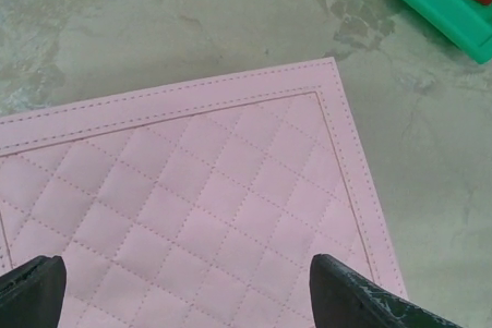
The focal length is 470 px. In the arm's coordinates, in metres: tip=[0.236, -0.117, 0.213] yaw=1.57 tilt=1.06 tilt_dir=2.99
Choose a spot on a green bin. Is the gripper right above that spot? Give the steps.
Green bin: at (480, 26)
Where the gripper would land: (143, 273)
Gap right in the picture ≈ 0.299 m
Gap up in the picture ≈ 0.218 m
Picture right, in the arm's axes = (cos(yaw), sin(yaw)) = (cos(1.57), sin(1.57)) = (0.001, 1.000)
Picture up, in the arm's axes = (-sin(yaw), cos(yaw)) = (-1.000, 0.001)
Move = gap right × picture right + gap up × picture up = 0.299 × (0.001, 1.000) + 0.218 × (-1.000, 0.001) = (-0.218, 0.299) m
Target = tip + move = (0.236, -0.117) + (-0.218, 0.299) = (0.018, 0.182) m
Length of the move = √((-0.218)² + 0.299²) = 0.370 m
Lined up (within 0.02 m)? 0.370 ≥ 0.02, so no
